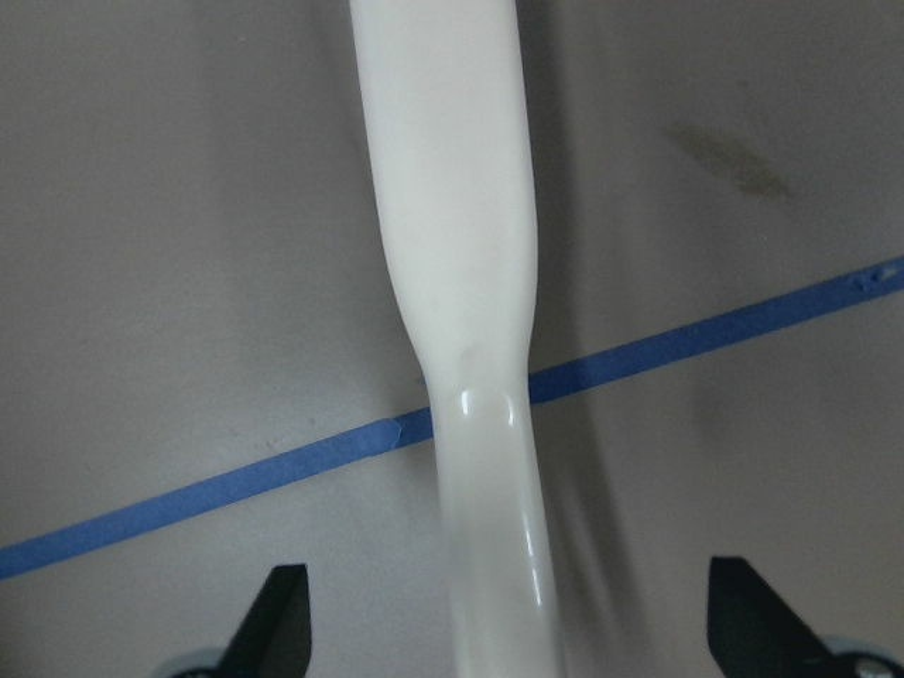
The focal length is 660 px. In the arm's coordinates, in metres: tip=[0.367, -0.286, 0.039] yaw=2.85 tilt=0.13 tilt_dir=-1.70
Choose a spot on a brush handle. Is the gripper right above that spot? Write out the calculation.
Brush handle: pixel (441, 78)
Spot straight below the gripper: (503, 575)
Offset right in the image: about -0.011 m
Offset up in the image: about 0.118 m
Image right, in the arm's axes = (cos(yaw), sin(yaw)) = (cos(2.85), sin(2.85)) = (-0.958, 0.287)
Image up, in the arm's axes = (-sin(yaw), cos(yaw)) = (-0.287, -0.958)
Move = offset right * image right + offset up * image up = -0.011 * (-0.958, 0.287) + 0.118 * (-0.287, -0.958) = (-0.023, -0.116) m
New position = tip + move = (0.367, -0.286) + (-0.023, -0.116) = (0.344, -0.402) m
Length of the move = sqrt((-0.023)^2 + (-0.116)^2) = 0.118 m
Lined up (within 0.02 m)? 0.118 >= 0.02, so no
